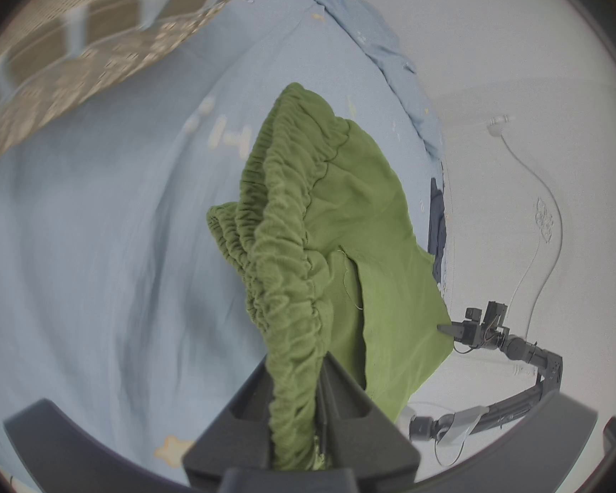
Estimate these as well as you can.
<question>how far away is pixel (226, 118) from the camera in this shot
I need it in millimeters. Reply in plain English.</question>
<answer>Pixel (226, 118) is at a depth of 112 millimeters.</answer>
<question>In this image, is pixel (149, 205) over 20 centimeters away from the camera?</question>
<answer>no</answer>
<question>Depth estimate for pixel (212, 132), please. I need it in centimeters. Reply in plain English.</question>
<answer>From where the picture was taken, pixel (212, 132) is about 10.5 centimeters away.</answer>
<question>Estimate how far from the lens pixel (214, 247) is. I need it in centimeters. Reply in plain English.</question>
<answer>The distance from the camera to pixel (214, 247) is 10.8 centimeters.</answer>
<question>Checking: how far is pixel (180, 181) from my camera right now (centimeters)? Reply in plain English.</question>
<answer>From the viewpoint of this photo, pixel (180, 181) is 9.2 centimeters away.</answer>
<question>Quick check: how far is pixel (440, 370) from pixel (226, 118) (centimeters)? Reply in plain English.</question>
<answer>The real-world distance between pixel (440, 370) and pixel (226, 118) is approximately 115.4 centimeters.</answer>
